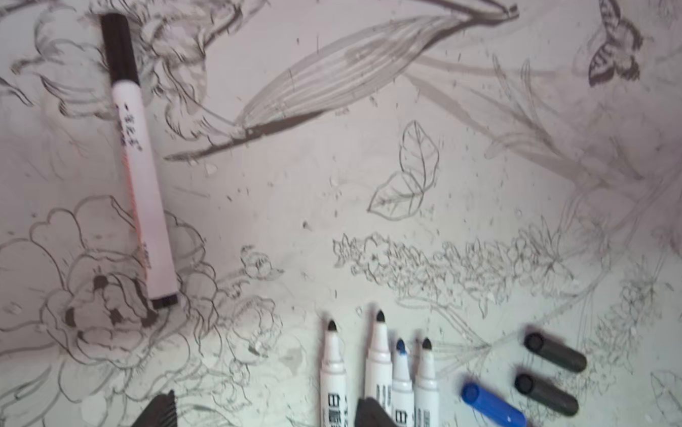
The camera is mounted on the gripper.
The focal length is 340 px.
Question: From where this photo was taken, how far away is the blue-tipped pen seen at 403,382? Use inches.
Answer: 7.6 in

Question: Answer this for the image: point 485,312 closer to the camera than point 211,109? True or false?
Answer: False

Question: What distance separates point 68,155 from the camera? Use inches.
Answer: 5.5 in

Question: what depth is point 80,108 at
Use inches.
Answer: 5.7 in

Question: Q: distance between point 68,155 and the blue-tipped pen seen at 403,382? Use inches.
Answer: 8.0 in

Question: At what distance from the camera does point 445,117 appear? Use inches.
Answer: 9.7 in

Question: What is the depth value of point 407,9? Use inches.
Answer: 9.6 in

